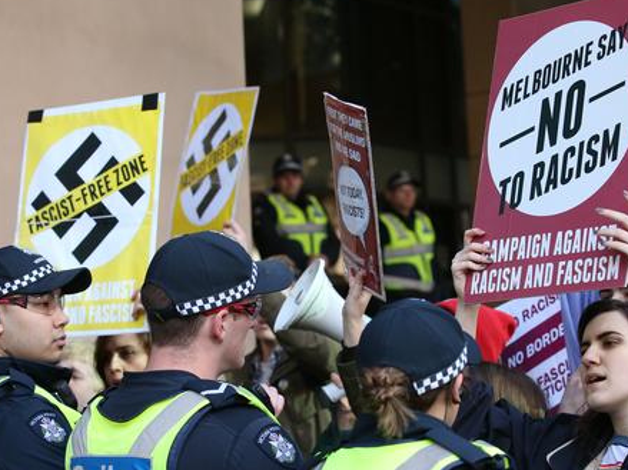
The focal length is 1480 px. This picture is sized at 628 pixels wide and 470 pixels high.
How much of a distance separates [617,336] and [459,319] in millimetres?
699

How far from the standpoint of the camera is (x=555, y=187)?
477cm

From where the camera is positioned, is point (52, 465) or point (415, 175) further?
point (415, 175)

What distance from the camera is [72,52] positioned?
921 cm

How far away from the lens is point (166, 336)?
436cm

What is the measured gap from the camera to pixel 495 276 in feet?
16.1

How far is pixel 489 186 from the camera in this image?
5.02 metres

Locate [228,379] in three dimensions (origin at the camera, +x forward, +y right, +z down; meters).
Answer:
(6.83, -0.39, 0.66)

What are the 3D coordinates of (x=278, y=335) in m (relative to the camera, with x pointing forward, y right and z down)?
(6.87, -0.17, 0.46)

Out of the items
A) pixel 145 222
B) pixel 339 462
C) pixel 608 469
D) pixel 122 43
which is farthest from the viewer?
pixel 122 43

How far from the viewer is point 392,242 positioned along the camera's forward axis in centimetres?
1415

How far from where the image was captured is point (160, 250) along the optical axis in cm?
445

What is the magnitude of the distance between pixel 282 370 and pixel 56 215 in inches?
53.1

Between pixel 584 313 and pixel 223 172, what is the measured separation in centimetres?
302

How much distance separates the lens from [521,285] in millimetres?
4808

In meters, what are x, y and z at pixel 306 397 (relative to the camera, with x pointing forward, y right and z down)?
(7.27, -0.04, 0.80)

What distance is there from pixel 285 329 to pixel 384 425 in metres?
2.50

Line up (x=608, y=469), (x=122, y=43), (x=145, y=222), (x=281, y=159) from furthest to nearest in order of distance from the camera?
1. (x=281, y=159)
2. (x=122, y=43)
3. (x=145, y=222)
4. (x=608, y=469)

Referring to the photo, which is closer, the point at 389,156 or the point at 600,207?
the point at 600,207

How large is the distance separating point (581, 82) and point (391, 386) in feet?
4.81

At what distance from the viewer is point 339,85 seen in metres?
19.7

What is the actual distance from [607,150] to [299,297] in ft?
5.58
